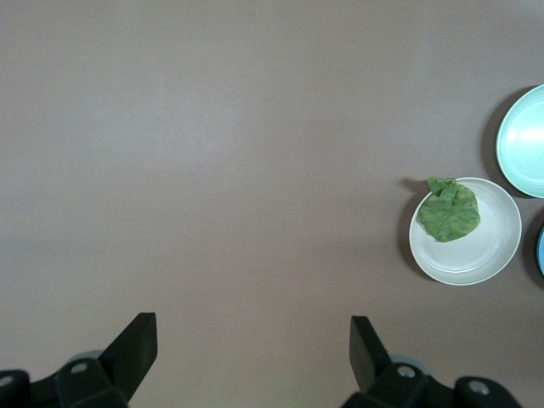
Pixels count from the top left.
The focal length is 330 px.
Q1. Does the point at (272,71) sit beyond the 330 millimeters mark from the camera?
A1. yes

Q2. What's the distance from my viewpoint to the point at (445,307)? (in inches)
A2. roughly 24.9 inches

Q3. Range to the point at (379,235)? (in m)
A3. roughly 0.617 meters

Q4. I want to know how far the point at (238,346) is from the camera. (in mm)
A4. roughly 660 millimeters

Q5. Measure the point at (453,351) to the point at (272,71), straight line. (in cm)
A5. roughly 63.8 centimeters

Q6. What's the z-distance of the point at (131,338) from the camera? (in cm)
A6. roughly 12.5 centimeters

